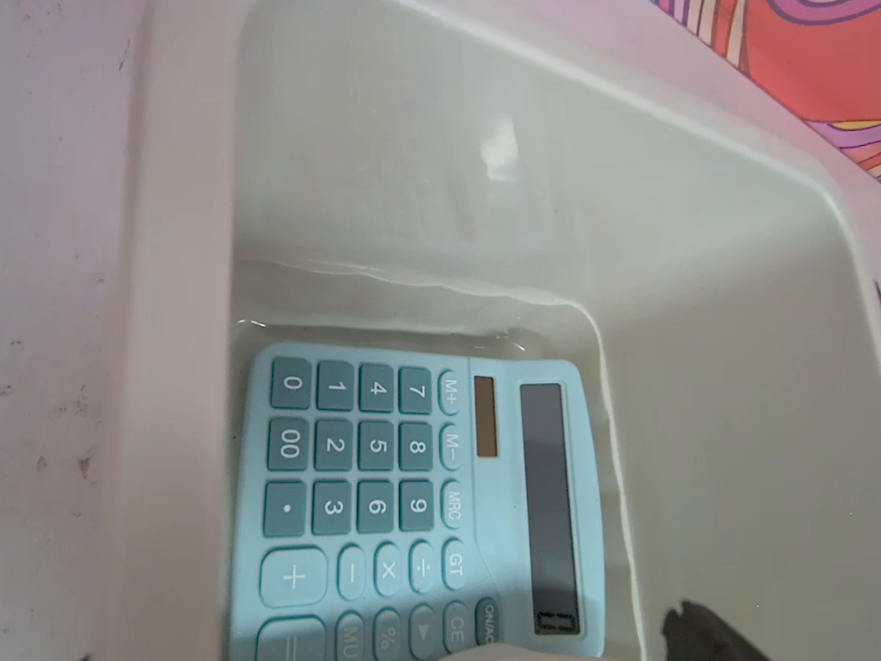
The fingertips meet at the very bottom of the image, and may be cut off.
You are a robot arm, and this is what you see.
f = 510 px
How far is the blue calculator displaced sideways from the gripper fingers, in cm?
Left: 0.2 centimeters.
